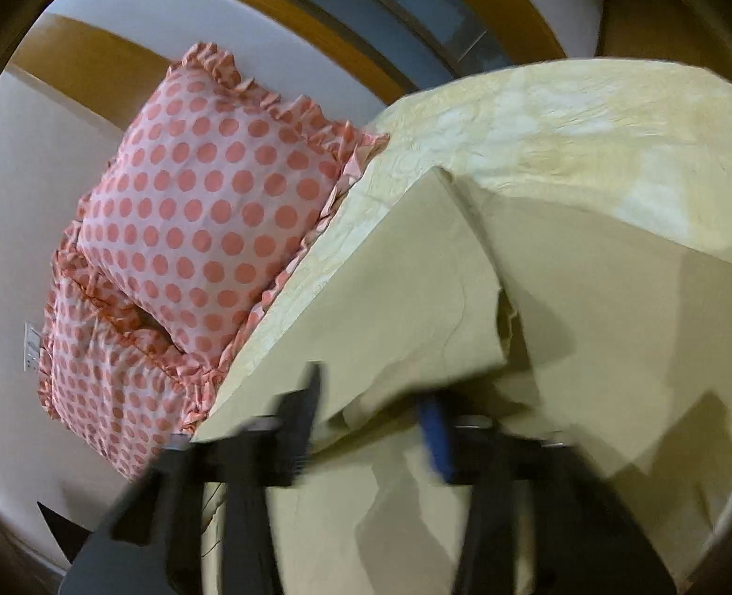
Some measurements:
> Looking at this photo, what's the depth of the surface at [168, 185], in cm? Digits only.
29.2
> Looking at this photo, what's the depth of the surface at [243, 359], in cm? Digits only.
32.0
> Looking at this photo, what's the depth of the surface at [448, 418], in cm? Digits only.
8.1
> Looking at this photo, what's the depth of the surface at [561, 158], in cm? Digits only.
10.9
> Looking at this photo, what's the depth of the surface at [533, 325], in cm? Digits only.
9.0
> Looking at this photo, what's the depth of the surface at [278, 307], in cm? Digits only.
29.9
